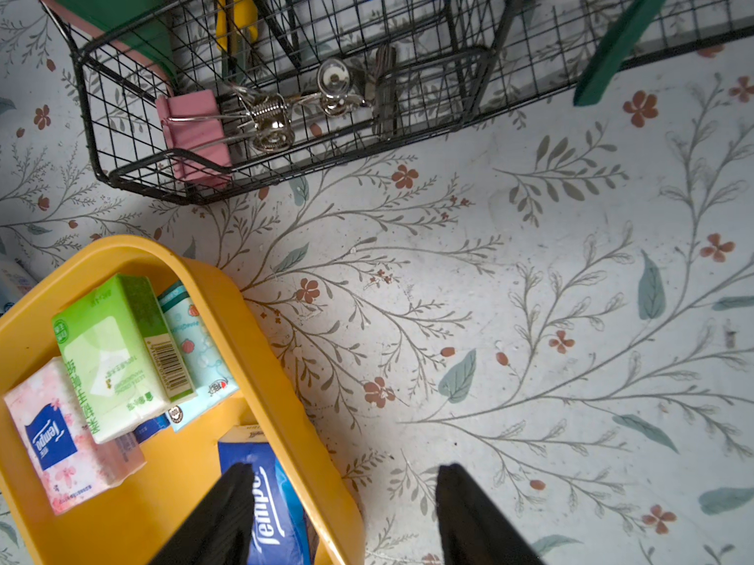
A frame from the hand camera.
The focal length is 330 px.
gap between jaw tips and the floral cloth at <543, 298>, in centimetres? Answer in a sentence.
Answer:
The floral cloth at <543, 298> sits 16.1 cm from the gripper's fingertips.
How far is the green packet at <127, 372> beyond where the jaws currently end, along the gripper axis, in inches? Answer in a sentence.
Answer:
Measured along the approach axis, the fingertips are short of the green packet at <127, 372> by 3.1 in.
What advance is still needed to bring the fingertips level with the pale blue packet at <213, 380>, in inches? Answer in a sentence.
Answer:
Along where the gripper points, the separation between its tips and the pale blue packet at <213, 380> is 3.9 in.
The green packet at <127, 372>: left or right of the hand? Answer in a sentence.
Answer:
In this image, the green packet at <127, 372> sits on the gripper's left.
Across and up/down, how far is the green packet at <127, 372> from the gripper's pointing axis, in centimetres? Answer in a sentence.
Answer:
The alignment correction needed for the green packet at <127, 372> in gripper coordinates is 12.0 cm left and 2.9 cm down.
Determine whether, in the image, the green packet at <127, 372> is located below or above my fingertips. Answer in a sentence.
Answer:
In the image, the green packet at <127, 372> is above the fingertips.
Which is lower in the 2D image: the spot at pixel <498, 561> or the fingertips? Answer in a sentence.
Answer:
The spot at pixel <498, 561> is lower in the 2D image.
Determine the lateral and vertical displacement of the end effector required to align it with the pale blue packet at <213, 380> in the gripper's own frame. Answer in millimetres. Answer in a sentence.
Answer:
To line the gripper up with the pale blue packet at <213, 380> in its own frame, it should move 85 mm left and 50 mm down.
